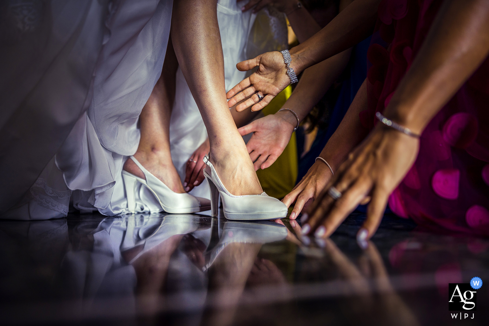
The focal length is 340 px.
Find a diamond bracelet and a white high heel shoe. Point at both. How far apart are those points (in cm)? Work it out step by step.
Diamond bracelet: at (395, 125), depth: about 41.4 cm
White high heel shoe: at (161, 193), depth: about 84.0 cm
Gap across the image: about 41.3 cm
Depth gap = 84.0 - 41.4 = 42.6 cm
Straight-line distance = sqrt(gap across the image^2 + depth gap^2) = sqrt(41.3^2 + 42.6^2) = 59.3 cm
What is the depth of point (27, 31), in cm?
60.1
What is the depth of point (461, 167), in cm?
54.0
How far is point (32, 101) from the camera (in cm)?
61.2
